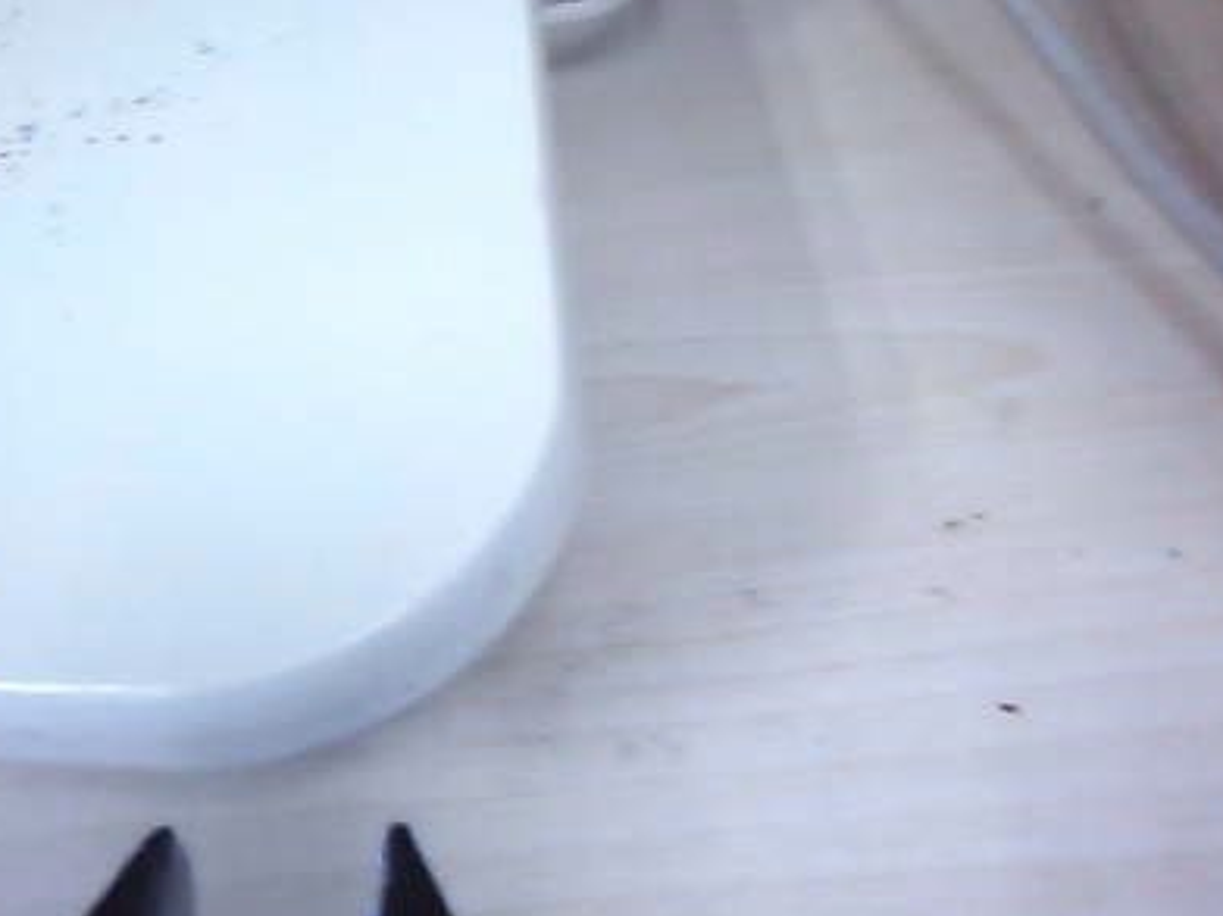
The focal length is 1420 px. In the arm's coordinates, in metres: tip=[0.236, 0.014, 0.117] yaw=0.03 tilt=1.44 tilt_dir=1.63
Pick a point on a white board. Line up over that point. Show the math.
White board: pixel (189, 486)
Where the gripper would land: below the image
Error right in the image ≈ -0.037 m
Error up in the image ≈ 0.086 m
Image right, in the arm's axes = (cos(yaw), sin(yaw)) = (cos(0.03), sin(0.03)) = (1.000, 0.030)
Image up, in the arm's axes = (-sin(yaw), cos(yaw)) = (-0.030, 1.000)
Move = error right · image right + error up · image up = -0.037 · (1.000, 0.030) + 0.086 · (-0.030, 1.000) = (-0.040, 0.085) m
Target = tip + move = (0.236, 0.014) + (-0.040, 0.085) = (0.196, 0.099) m
Distance to move = √((-0.040)² + 0.085²) = 0.094 m
Lined up to begin with (within 0.02 m)? 0.094 ≥ 0.02, so no
